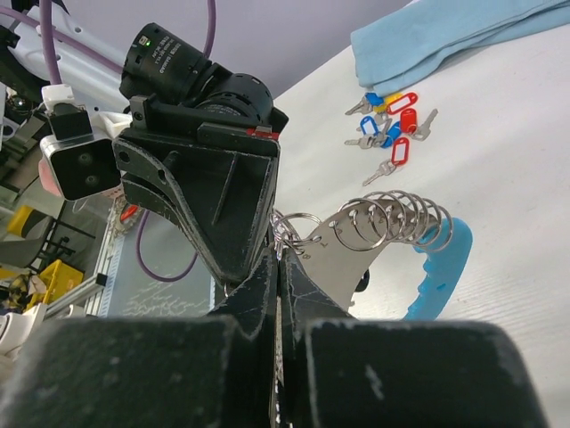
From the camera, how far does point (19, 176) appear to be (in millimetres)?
4385

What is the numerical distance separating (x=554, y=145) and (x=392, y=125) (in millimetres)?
208

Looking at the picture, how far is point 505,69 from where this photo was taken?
0.446 meters

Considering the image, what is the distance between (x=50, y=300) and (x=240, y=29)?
9.022 ft

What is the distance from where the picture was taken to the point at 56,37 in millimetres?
315

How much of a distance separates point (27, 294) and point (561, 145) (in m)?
3.551

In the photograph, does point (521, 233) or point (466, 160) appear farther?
point (466, 160)

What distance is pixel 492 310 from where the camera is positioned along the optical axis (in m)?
0.334

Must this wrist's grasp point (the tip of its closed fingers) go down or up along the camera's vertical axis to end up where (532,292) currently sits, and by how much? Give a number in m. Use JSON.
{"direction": "down", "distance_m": 0.055}

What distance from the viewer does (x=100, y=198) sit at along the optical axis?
3.318 ft

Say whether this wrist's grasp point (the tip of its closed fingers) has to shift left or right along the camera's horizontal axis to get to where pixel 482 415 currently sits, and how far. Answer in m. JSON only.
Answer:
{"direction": "right", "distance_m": 0.019}

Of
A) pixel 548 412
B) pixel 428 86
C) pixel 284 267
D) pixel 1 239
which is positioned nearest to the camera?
pixel 284 267

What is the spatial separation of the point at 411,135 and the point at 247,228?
388mm

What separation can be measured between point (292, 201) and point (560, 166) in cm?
35.5

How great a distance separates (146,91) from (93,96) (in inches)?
3.97

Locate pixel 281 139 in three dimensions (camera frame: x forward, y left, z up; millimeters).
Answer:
(683, 6, 148)

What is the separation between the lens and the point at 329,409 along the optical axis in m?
0.030

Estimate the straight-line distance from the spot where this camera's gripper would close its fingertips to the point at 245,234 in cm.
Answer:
3.3

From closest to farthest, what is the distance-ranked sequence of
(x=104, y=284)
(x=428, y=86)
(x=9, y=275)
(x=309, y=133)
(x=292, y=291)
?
1. (x=292, y=291)
2. (x=428, y=86)
3. (x=309, y=133)
4. (x=104, y=284)
5. (x=9, y=275)

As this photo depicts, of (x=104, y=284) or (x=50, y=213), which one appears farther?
(x=50, y=213)

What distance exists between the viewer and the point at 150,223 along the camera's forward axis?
33.81 inches

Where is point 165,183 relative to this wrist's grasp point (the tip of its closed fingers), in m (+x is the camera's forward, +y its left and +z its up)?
(0.050, 0.067, 0.035)

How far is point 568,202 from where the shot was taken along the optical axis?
1.104 ft

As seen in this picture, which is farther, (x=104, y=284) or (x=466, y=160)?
(x=104, y=284)

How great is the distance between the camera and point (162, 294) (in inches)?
26.89

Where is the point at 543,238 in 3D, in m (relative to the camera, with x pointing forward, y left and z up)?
(0.336, -0.253, -0.023)

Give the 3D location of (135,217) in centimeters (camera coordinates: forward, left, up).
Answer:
(90.9, 39.1, -0.5)
